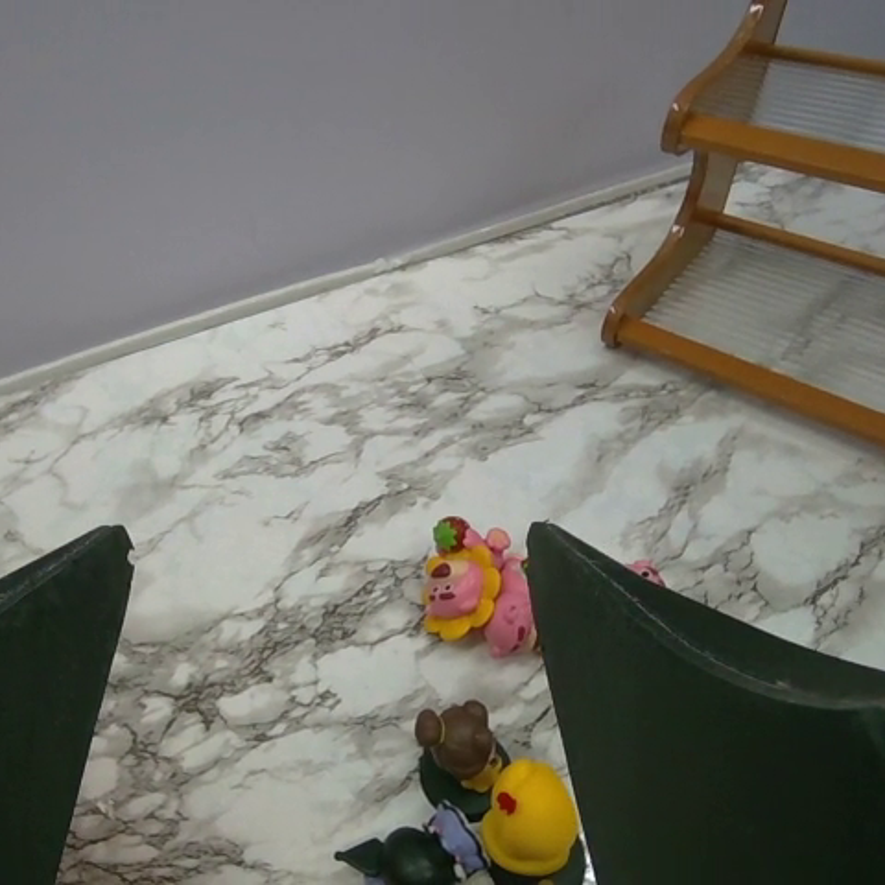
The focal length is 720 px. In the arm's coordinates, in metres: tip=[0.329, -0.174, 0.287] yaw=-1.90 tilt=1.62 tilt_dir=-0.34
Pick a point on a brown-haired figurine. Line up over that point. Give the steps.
Brown-haired figurine: at (463, 760)
Spot straight below the gripper: (396, 851)
Offset right in the picture ≈ 0.033 m
Offset up in the picture ≈ 0.033 m
Picture right, in the arm's axes = (cos(yaw), sin(yaw)) = (cos(-1.90), sin(-1.90)) = (-0.323, -0.946)
Picture up, in the arm's axes = (-sin(yaw), cos(yaw)) = (0.946, -0.323)
Move = offset right * picture right + offset up * picture up = 0.033 * (-0.323, -0.946) + 0.033 * (0.946, -0.323) = (0.021, -0.042) m
Target = tip + move = (0.329, -0.174) + (0.021, -0.042) = (0.350, -0.216) m
Length of the move = sqrt(0.021^2 + (-0.042)^2) = 0.047 m
Lined up before the move (within 0.02 m)? 0.047 >= 0.02, so no
